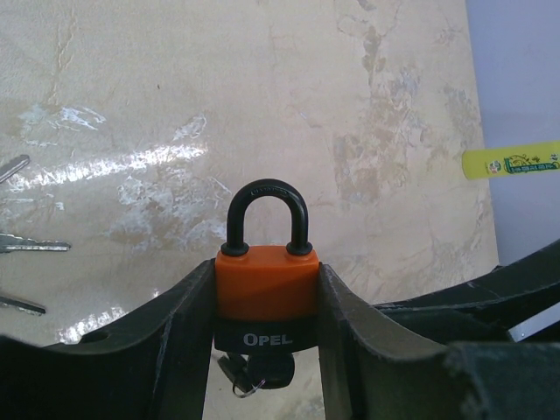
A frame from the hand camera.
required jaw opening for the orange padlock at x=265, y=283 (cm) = 4.0
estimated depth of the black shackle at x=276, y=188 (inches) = 5.1
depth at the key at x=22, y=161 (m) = 0.197
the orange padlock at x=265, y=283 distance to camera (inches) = 5.2
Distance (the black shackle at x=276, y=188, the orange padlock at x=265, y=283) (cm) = 3.7
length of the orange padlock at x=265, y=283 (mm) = 70
